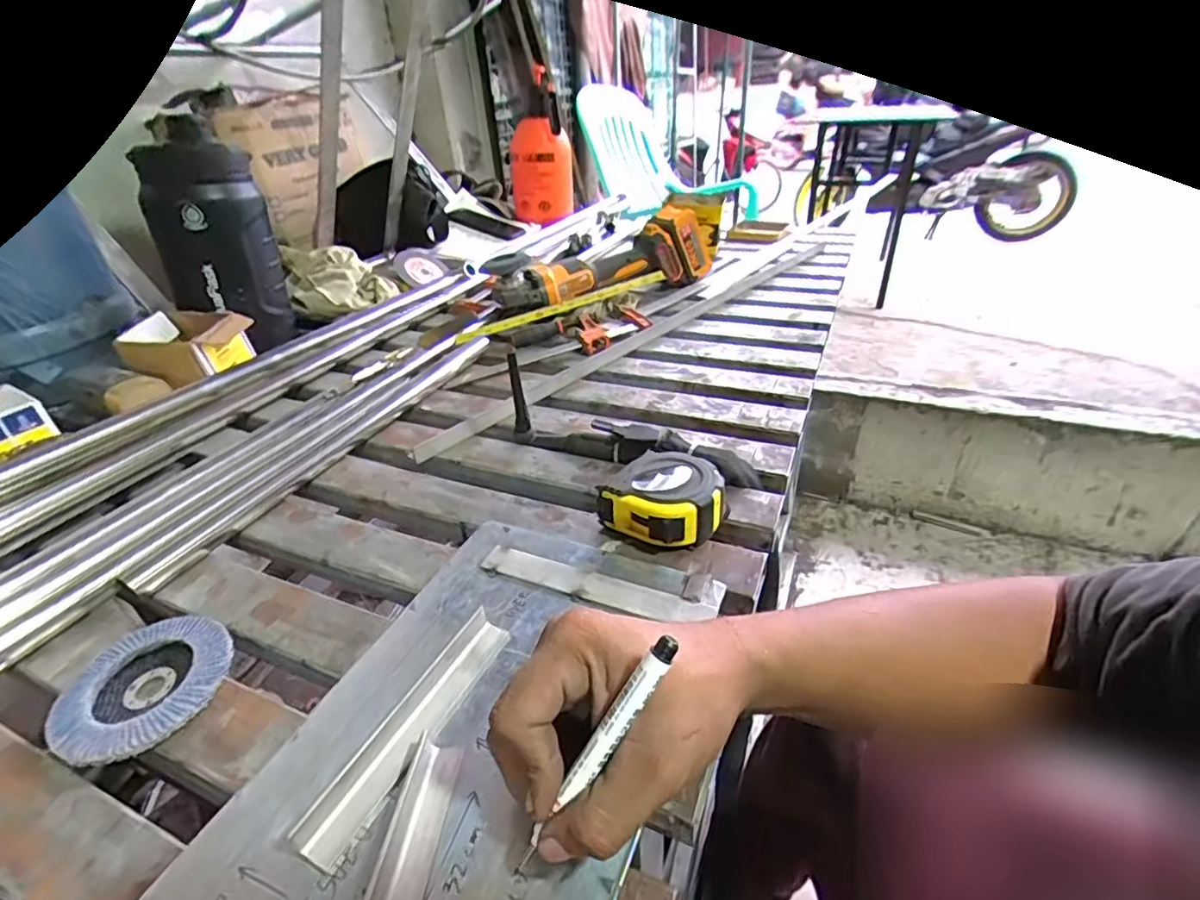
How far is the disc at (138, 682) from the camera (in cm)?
36.3
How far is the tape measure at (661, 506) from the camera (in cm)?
45.7
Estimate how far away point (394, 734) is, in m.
0.317
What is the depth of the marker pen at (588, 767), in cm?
25.1
